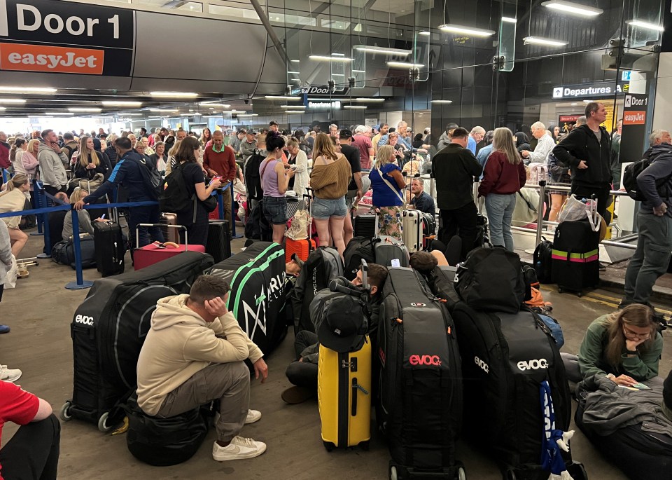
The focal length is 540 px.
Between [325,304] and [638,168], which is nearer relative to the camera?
[325,304]

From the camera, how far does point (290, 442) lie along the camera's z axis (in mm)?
3139

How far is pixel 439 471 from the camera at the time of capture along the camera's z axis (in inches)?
106

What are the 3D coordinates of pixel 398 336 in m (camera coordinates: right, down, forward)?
(0.32, 0.49, 2.75)

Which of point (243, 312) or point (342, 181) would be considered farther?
point (342, 181)

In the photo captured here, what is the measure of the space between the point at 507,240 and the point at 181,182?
3855 mm

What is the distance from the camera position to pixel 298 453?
3027 millimetres

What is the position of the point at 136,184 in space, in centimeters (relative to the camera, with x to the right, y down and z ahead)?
(-242, -67, 652)

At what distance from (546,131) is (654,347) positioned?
5.79 metres

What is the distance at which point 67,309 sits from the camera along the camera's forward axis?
5.54 meters

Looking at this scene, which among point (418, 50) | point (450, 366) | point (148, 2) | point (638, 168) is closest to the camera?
point (450, 366)

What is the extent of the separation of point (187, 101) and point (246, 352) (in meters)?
14.2

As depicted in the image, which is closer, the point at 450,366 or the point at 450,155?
the point at 450,366

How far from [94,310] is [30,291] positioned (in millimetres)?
3625

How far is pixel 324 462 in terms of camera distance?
9.66 ft

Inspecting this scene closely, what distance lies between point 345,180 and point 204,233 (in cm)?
169

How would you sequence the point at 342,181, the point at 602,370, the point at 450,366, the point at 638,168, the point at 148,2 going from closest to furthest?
the point at 450,366 < the point at 602,370 < the point at 638,168 < the point at 342,181 < the point at 148,2

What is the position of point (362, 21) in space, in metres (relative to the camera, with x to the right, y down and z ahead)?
(0.51, -4.23, 10.41)

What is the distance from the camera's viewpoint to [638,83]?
23.1ft

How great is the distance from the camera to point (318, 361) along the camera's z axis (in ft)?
11.1

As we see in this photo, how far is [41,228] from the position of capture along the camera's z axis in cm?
1012

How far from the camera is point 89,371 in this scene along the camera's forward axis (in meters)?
3.26

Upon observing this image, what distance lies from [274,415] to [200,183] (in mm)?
3013
